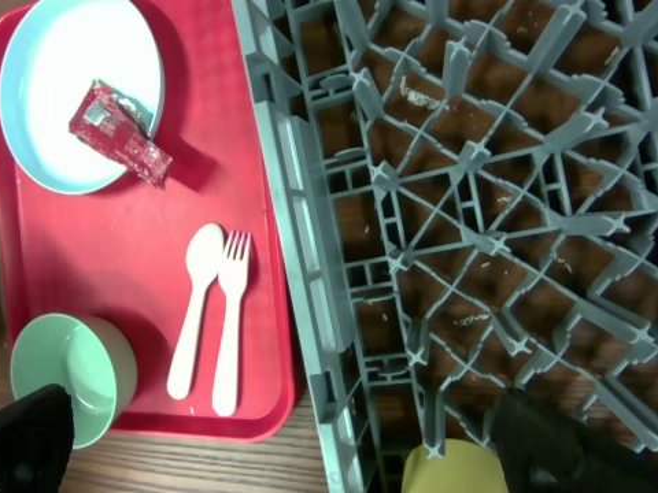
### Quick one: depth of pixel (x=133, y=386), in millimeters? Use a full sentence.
Pixel (x=133, y=386) appears at a camera distance of 384 mm.

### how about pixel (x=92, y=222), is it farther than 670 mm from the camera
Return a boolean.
False

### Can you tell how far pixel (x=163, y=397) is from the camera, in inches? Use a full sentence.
Relative to the camera, pixel (x=163, y=397) sits at a depth of 15.3 in.

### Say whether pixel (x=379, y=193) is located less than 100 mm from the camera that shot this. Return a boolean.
False

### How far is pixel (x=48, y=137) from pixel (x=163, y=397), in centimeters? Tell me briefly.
Straight-line distance, pixel (x=48, y=137) to pixel (x=163, y=397): 27.3 cm.

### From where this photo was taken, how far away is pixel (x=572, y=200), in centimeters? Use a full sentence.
The estimated depth of pixel (x=572, y=200) from the camera is 30.3 cm.

